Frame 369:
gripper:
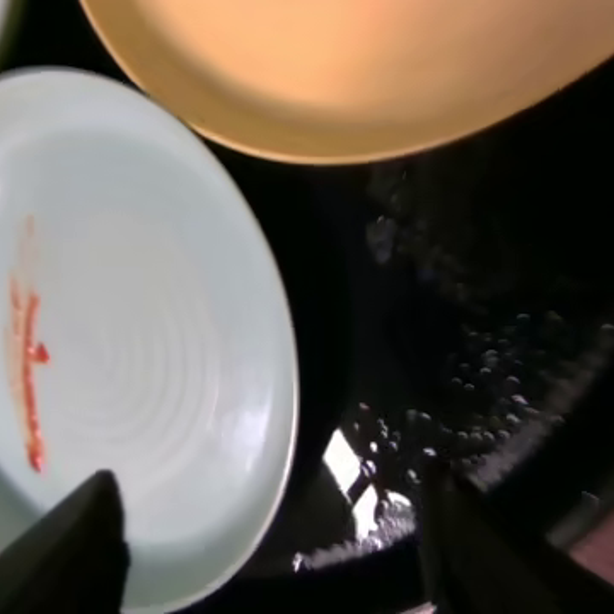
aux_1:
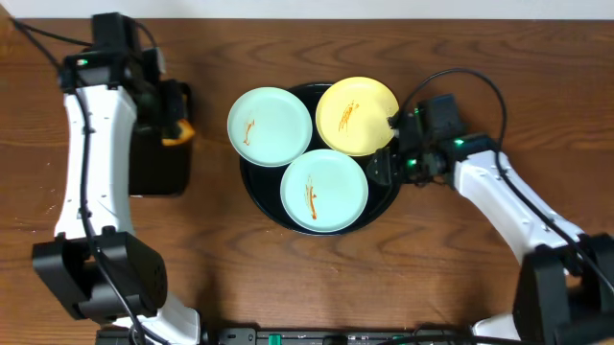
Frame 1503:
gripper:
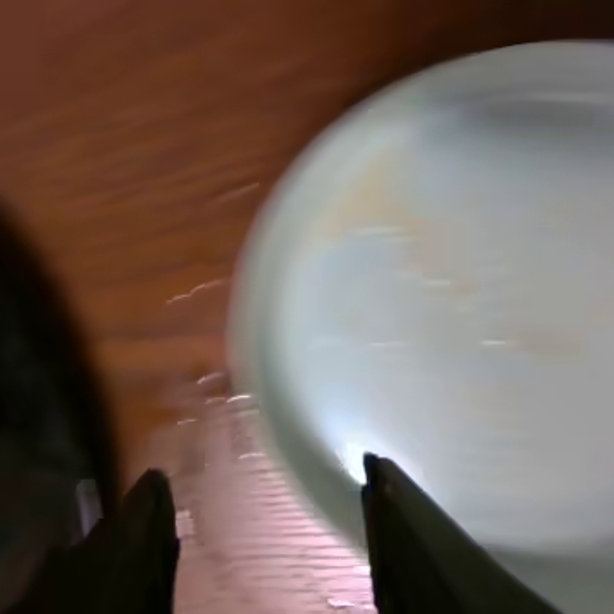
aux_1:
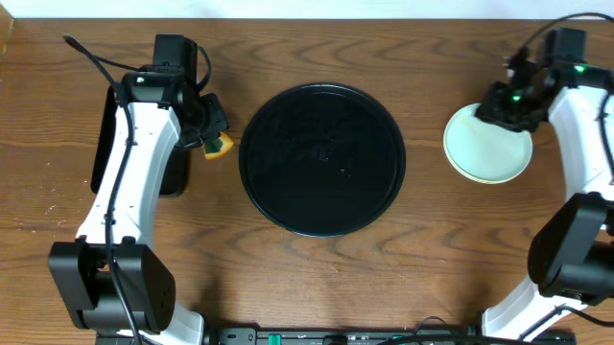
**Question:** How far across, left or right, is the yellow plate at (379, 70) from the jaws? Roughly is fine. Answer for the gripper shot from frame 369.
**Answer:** Roughly 3 cm to the right.

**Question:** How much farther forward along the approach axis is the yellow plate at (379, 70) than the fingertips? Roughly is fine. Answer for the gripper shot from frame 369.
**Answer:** Approx. 8 cm.

